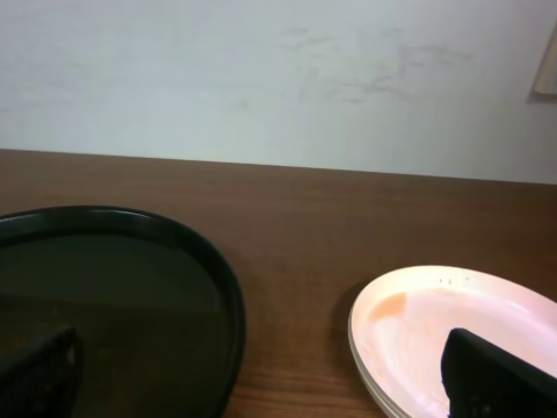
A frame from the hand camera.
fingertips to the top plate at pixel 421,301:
30 centimetres
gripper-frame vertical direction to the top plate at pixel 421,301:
down
